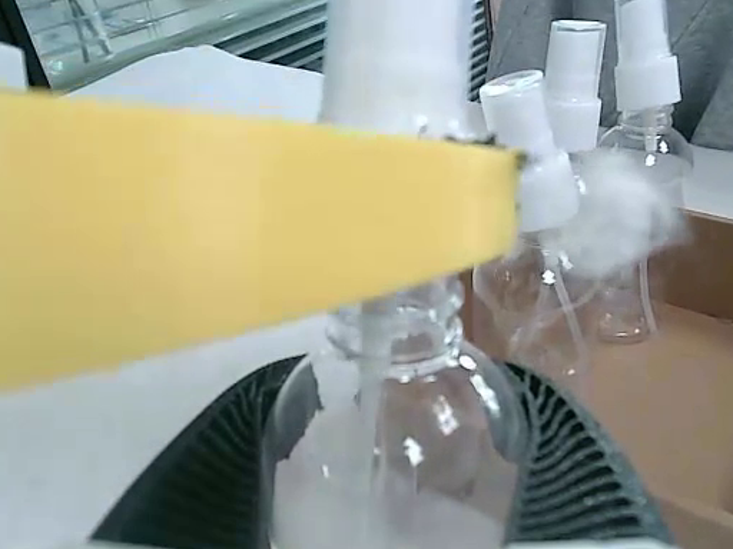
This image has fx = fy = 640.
Q1. Tell me the distance from the camera to the surface at x=161, y=372.
(1) 44.1 centimetres
(2) 31.5 centimetres
A1. (2)

Q2. For this image, determine the depth of the surface at x=145, y=33.
(1) 79.1 centimetres
(2) 146.3 centimetres
A2. (1)

Q3. Could you check which is nearer to the camera, the surface at x=712, y=429 or the surface at x=159, y=385?
(1) the surface at x=712, y=429
(2) the surface at x=159, y=385
A3. (1)

Q4. What's the distance to the surface at x=98, y=492 from the camera position?
(1) 26.1 centimetres
(2) 16.3 centimetres
A4. (1)

Q5. For this image, determine the depth of the surface at x=78, y=77.
(1) 71.5 centimetres
(2) 134.2 centimetres
A5. (1)

Q6. How far away from the viewer does the surface at x=245, y=348 sit?
(1) 18.1 centimetres
(2) 32.3 centimetres
A6. (2)

Q7. Estimate how far the surface at x=159, y=385 lies from the surface at x=145, y=33 in the physical scene.
(1) 42.7 centimetres
(2) 61.4 centimetres
(3) 29.6 centimetres
A7. (2)

Q8. Taking depth into account, what's the distance between the surface at x=98, y=492 and the surface at x=161, y=372?
(1) 6.7 centimetres
(2) 10.4 centimetres
(3) 25.5 centimetres
(4) 16.3 centimetres
A8. (1)

